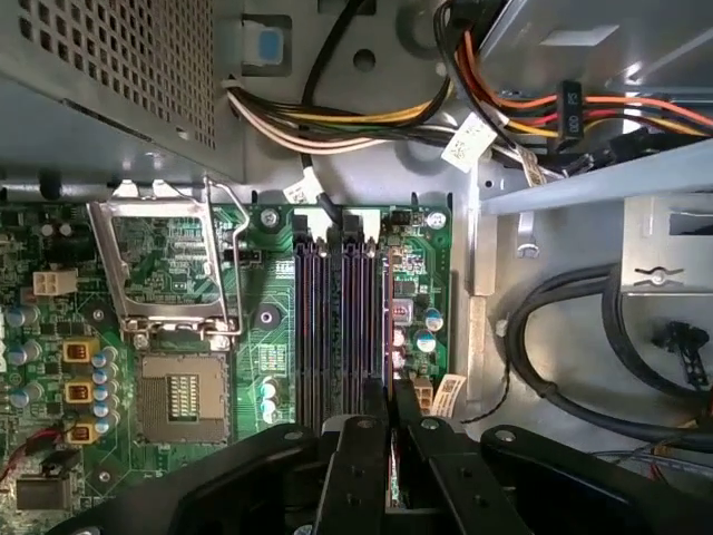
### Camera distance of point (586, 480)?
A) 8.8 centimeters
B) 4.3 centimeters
A

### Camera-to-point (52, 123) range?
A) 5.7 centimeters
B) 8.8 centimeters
B

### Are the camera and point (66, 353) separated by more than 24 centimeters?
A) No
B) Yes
A

